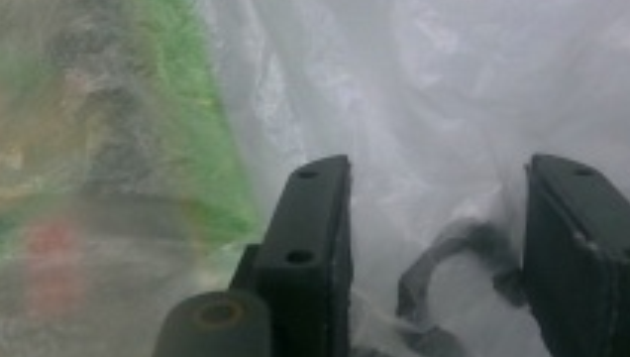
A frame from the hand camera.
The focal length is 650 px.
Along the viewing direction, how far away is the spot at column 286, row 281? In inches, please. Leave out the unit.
3.0
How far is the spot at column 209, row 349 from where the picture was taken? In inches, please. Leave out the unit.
2.6
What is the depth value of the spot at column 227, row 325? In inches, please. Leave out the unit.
2.8
